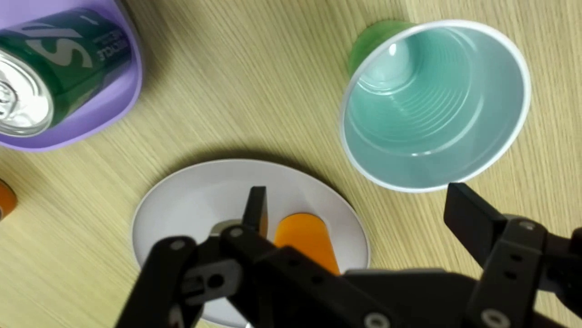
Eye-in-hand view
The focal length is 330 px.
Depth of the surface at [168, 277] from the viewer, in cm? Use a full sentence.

The depth of the surface at [168, 277] is 9.0 cm.

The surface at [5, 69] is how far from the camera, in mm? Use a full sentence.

From the viewpoint of this photo, the surface at [5, 69] is 174 mm away.

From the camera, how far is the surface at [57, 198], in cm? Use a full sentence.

The distance between the lens and the surface at [57, 198] is 36.0 cm.

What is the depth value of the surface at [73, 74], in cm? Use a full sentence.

From the viewpoint of this photo, the surface at [73, 74] is 19.7 cm away.

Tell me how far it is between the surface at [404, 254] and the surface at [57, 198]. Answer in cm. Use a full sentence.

The 3D distance between the surface at [404, 254] and the surface at [57, 198] comes to 39.0 cm.

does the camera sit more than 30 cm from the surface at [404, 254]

Yes

